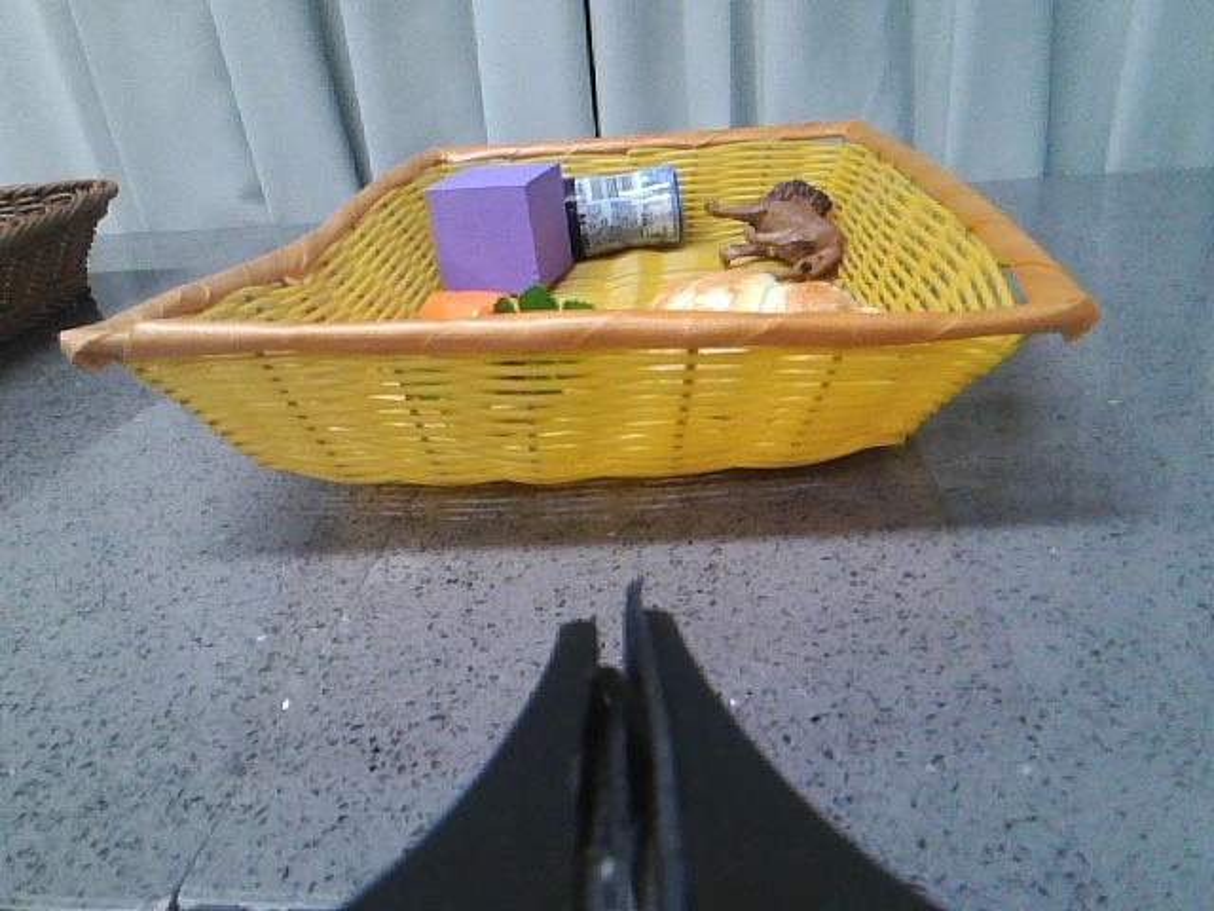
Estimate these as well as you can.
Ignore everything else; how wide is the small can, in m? 0.045
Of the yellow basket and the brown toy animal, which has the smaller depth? yellow basket
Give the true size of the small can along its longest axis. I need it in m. 0.068
